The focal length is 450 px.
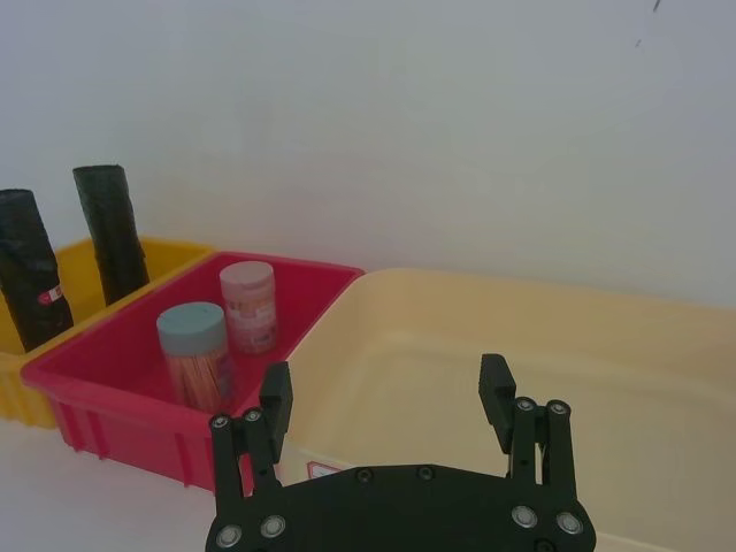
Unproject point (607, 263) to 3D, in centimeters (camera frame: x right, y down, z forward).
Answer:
(23.0, -1.2, 43.5)

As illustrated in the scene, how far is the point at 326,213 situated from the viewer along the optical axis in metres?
0.520

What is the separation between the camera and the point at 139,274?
48.1 cm

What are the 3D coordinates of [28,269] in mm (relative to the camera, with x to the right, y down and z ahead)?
(-272, -5, 356)

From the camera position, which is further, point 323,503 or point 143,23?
point 143,23

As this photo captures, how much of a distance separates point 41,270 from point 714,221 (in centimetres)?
56.5

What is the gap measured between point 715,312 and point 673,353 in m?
0.047

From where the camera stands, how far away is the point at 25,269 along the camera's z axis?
355 mm

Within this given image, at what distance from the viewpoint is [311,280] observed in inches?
18.34

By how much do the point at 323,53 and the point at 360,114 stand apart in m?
0.069

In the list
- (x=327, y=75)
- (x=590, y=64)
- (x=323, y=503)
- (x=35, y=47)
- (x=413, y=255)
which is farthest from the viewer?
(x=35, y=47)

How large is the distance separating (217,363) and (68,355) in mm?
106

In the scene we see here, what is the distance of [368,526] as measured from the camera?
3.98 inches

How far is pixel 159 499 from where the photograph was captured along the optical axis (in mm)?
295

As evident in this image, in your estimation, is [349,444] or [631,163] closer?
[349,444]

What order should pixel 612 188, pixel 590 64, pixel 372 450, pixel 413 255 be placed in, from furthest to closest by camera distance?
pixel 413 255, pixel 612 188, pixel 590 64, pixel 372 450

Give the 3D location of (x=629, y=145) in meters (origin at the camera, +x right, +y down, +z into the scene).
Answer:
(0.223, -0.113, 0.386)

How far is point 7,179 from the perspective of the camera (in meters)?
0.678

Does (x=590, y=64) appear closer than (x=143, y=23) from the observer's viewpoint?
Yes

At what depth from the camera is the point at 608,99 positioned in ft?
1.236

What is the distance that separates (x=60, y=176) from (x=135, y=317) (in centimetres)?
38.8

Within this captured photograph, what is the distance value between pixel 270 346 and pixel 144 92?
34.9 cm

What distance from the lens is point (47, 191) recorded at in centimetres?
65.8
